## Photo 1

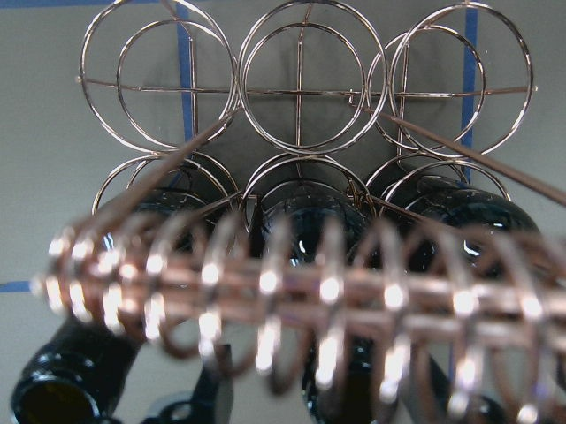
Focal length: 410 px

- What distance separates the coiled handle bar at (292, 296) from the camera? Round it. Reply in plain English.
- In this image, the depth of the coiled handle bar at (292, 296) is roughly 4 in.
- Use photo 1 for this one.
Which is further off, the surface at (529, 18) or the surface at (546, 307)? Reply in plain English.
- Of the two, the surface at (529, 18) and the surface at (546, 307), the farther is the surface at (529, 18).
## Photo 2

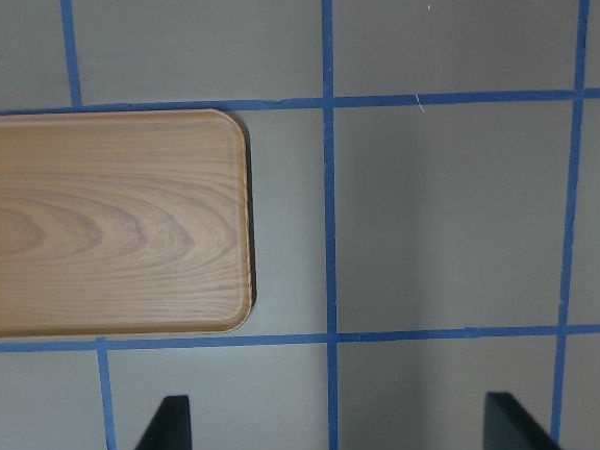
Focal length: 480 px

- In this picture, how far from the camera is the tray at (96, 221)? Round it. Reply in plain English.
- The tray at (96, 221) sits 19 in from the camera.
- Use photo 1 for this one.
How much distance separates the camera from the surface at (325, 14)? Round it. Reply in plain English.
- The range from the camera to the surface at (325, 14) is 13 in.
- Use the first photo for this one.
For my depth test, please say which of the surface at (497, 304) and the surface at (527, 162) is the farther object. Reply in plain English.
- Comparing the surface at (497, 304) with the surface at (527, 162), the object at greater depth is the surface at (527, 162).
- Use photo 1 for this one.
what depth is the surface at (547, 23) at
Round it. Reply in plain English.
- The z-distance from the camera to the surface at (547, 23) is 13 in.
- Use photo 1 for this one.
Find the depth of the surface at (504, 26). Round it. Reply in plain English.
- The camera sees the surface at (504, 26) at a depth of 13 in.
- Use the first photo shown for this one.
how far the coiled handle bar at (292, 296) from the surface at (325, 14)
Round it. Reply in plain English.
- A straight line from the coiled handle bar at (292, 296) to the surface at (325, 14) would be 11 in long.
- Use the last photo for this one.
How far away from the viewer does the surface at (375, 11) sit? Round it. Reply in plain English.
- Relative to the camera, the surface at (375, 11) sits at a depth of 18 in.
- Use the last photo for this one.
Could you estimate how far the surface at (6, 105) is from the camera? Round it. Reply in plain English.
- The image puts the surface at (6, 105) at a depth of 18 in.
